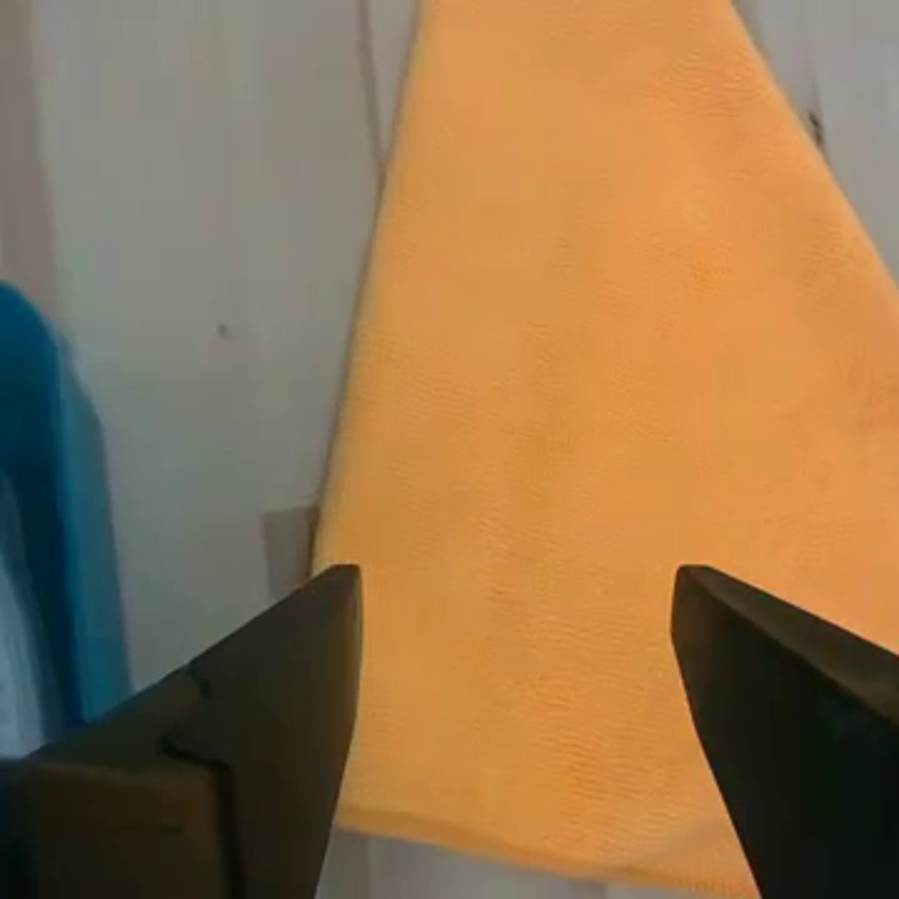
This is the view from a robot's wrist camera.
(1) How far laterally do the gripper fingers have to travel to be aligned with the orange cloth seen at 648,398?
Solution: Right 0.051 m
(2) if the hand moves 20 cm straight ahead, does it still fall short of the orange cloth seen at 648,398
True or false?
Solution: False
